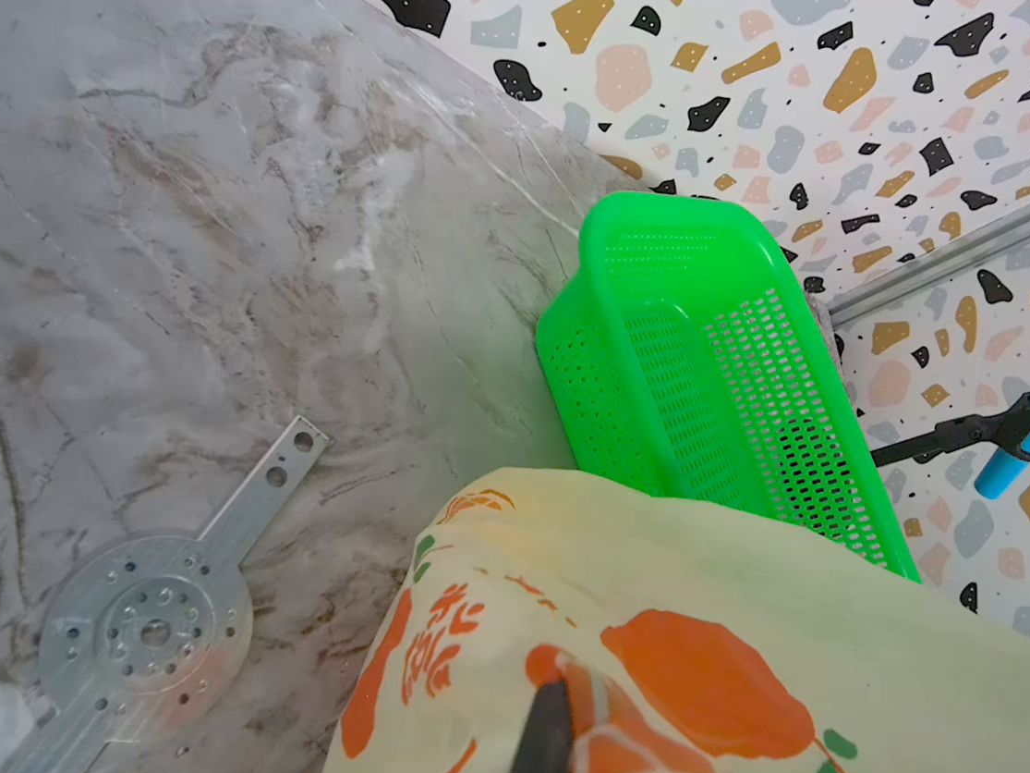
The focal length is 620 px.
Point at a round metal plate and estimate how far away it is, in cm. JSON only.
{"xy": [151, 615], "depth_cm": 23.5}
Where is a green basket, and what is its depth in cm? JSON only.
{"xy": [680, 346], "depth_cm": 54.3}
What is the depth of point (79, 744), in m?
0.210
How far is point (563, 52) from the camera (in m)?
0.507
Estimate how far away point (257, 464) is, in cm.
28.1
